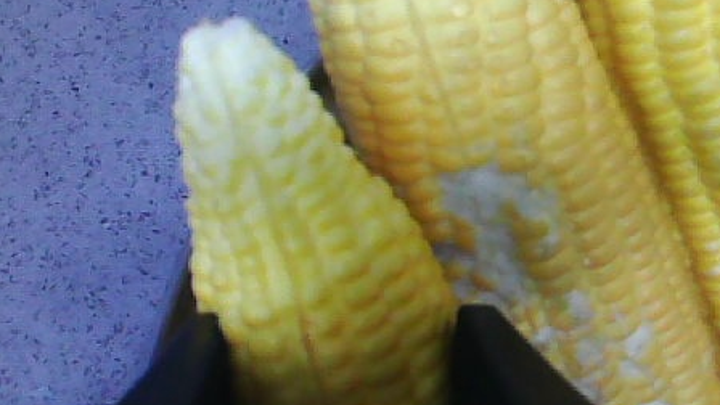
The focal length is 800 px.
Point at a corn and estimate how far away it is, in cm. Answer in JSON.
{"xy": [320, 278], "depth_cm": 10.9}
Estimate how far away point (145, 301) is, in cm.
27.8
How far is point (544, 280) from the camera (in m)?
0.133
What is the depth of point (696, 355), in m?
0.152
